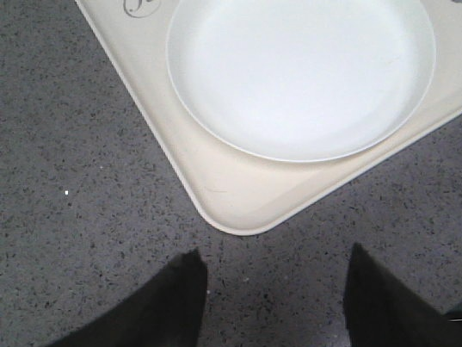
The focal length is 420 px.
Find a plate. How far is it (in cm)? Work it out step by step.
Pixel: (293, 81)
Edges: (171, 80), (430, 80)
Size in the image = 430 - 171 = 259 px
True size ≈ 17.5 cm
Depth = focal length · true size / size in the image = 420 · 17.5 / 259 = 28.4 cm
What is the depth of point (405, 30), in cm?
31.1
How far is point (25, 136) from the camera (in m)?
0.293
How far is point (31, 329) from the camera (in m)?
0.246
